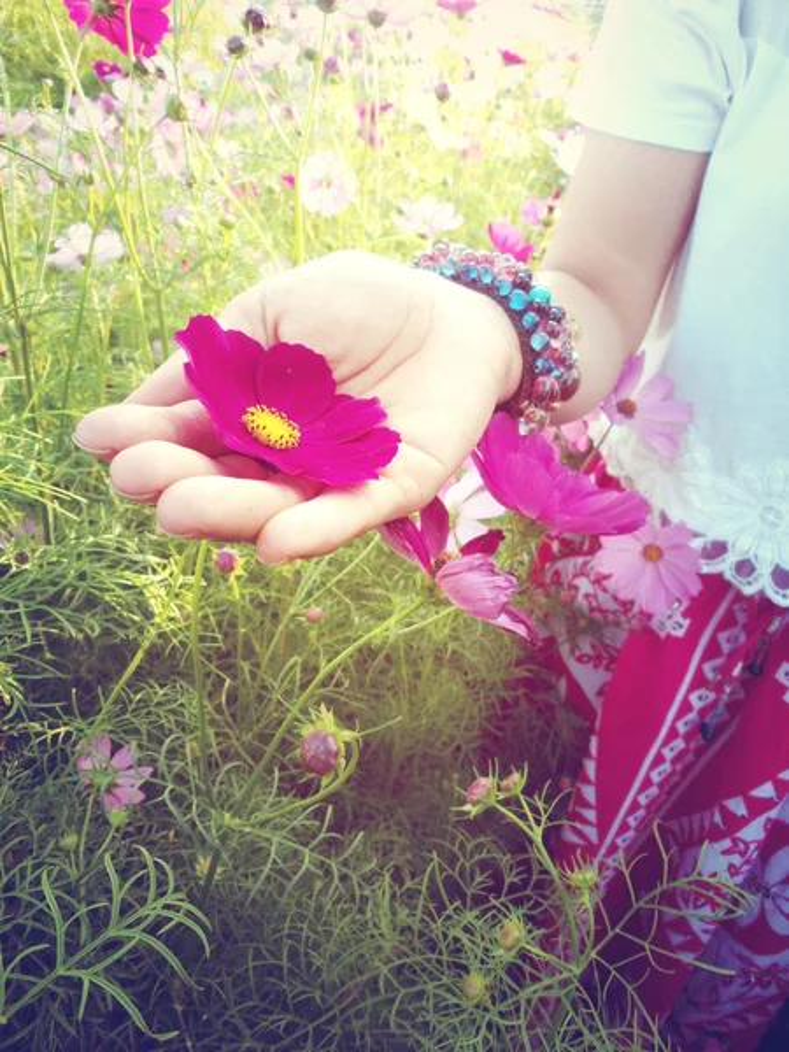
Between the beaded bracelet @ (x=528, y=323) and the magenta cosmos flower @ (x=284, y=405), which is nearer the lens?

Going with the magenta cosmos flower.

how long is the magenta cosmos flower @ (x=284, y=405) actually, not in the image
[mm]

close to 79 mm

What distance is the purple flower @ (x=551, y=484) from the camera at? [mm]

It's about 369 mm away.

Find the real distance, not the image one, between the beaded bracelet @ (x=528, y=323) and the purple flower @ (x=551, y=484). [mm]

About 96 mm.

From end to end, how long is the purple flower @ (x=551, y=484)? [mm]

It's about 59 mm long.

